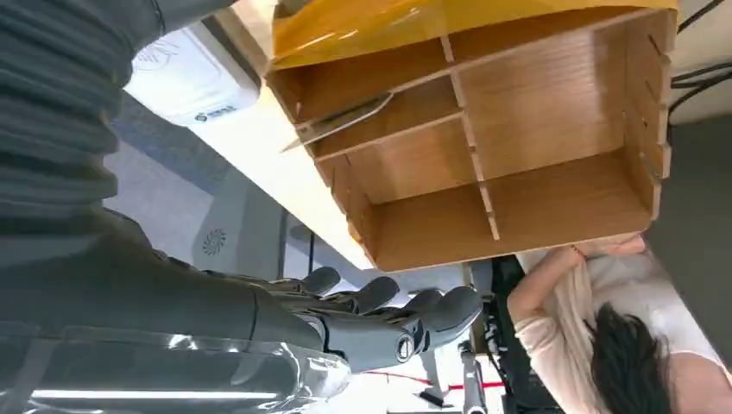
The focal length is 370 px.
(1) Which is the more faraway one, pixel (162, 59) or pixel (457, 78)?
Solution: pixel (162, 59)
(2) At what distance from the camera does the card at pixel (341, 121) appear (inches)? No need to be exact. Digits only.
Solution: 8
(3) Depth check: which is nearer the camera, pixel (591, 82) or pixel (405, 37)?
Solution: pixel (405, 37)
